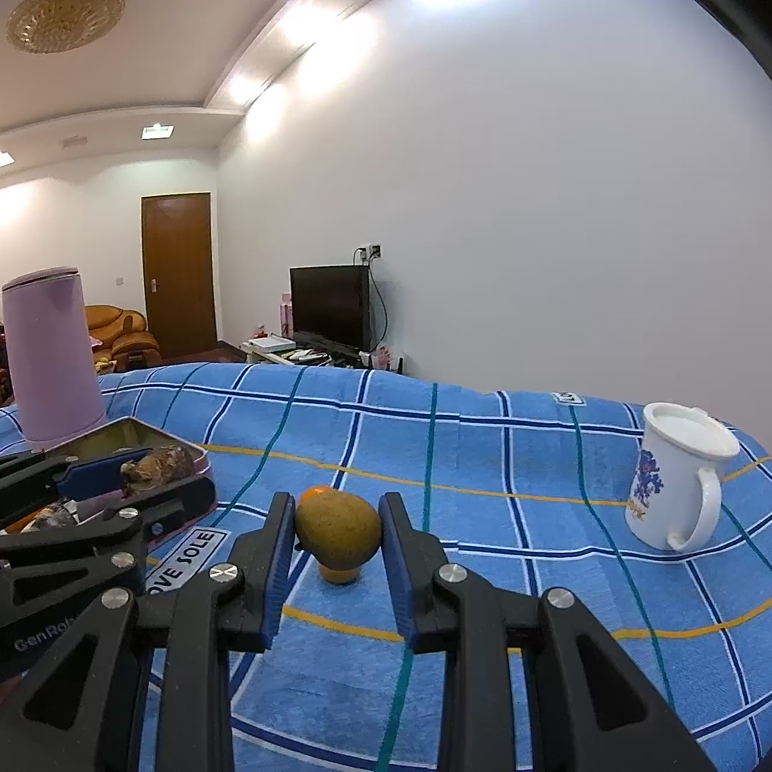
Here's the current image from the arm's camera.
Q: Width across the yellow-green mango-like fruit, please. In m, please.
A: 0.030
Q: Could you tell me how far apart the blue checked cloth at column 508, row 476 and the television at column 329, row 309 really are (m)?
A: 1.801
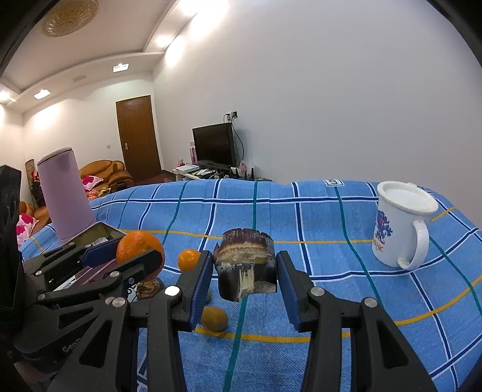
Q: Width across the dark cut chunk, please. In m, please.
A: 0.037
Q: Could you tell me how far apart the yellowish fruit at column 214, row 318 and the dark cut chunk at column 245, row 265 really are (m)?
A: 0.089
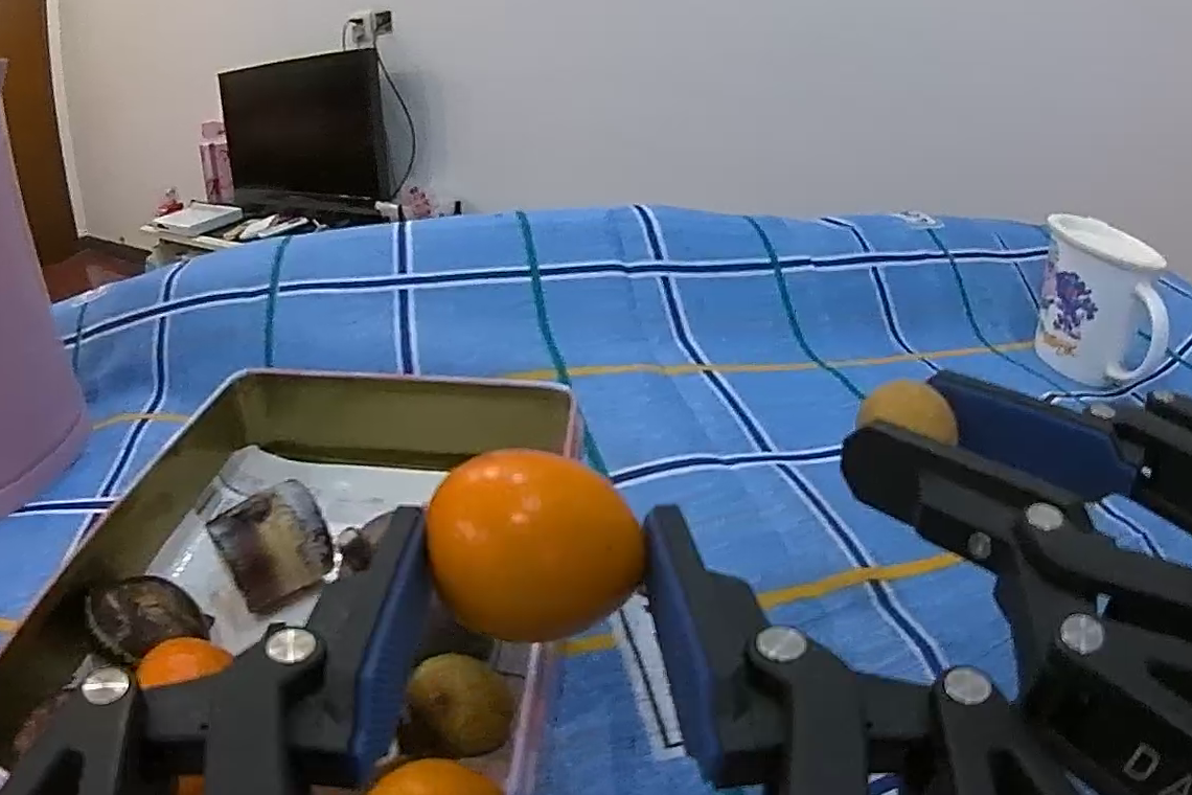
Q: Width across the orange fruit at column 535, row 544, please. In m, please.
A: 0.035
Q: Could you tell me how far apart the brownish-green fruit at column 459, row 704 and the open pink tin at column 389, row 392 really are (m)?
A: 0.139
